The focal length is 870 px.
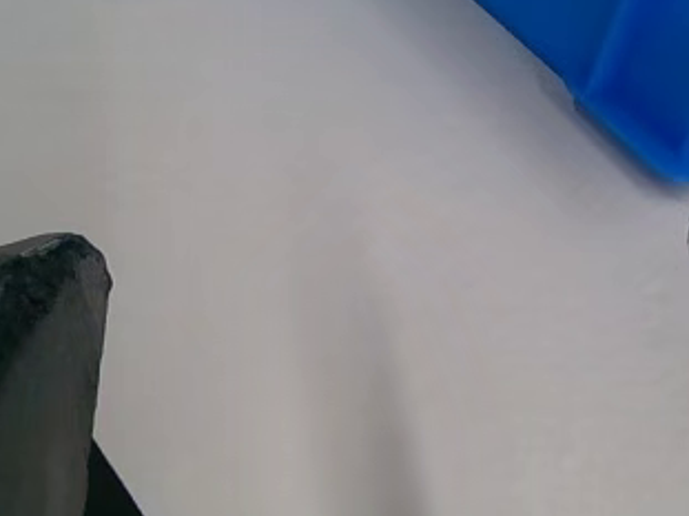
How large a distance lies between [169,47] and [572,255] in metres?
0.14

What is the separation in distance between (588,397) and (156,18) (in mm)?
186

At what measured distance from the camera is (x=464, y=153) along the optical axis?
0.856 feet

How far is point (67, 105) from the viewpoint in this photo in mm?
265

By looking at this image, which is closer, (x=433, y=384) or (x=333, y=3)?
(x=433, y=384)

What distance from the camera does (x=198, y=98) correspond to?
0.27m

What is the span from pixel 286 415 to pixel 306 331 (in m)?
0.02

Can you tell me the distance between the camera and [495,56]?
0.29m

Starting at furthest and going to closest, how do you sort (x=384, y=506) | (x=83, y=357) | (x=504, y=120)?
(x=504, y=120) → (x=384, y=506) → (x=83, y=357)

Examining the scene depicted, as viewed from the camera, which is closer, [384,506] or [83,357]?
[83,357]

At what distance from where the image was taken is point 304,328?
222 millimetres

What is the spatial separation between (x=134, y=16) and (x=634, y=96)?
164mm

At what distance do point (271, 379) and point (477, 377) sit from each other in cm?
5.1

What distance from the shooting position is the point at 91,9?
29.2 cm

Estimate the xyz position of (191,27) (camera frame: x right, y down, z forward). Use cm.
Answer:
(-5.1, -7.7, 28.9)

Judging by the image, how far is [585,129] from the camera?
0.880ft

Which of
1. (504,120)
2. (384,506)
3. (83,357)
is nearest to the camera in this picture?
(83,357)

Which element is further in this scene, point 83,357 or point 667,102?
point 667,102

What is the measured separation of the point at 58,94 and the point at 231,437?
0.421 ft

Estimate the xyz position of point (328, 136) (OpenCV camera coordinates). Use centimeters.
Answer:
(-0.5, -3.7, 26.3)

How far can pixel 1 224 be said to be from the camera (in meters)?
0.23

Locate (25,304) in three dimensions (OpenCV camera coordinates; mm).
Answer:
(-27, 4, 73)

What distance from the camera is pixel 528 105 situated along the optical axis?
0.899 feet
